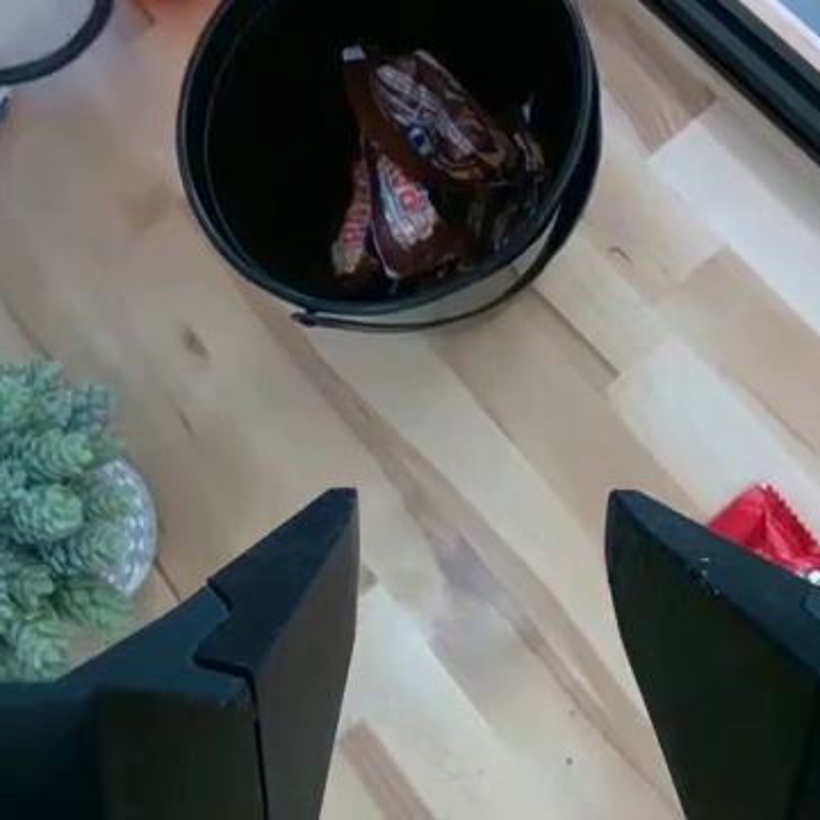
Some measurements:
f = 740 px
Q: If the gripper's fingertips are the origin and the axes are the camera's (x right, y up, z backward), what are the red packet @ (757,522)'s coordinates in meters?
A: (0.125, -0.031, -0.199)
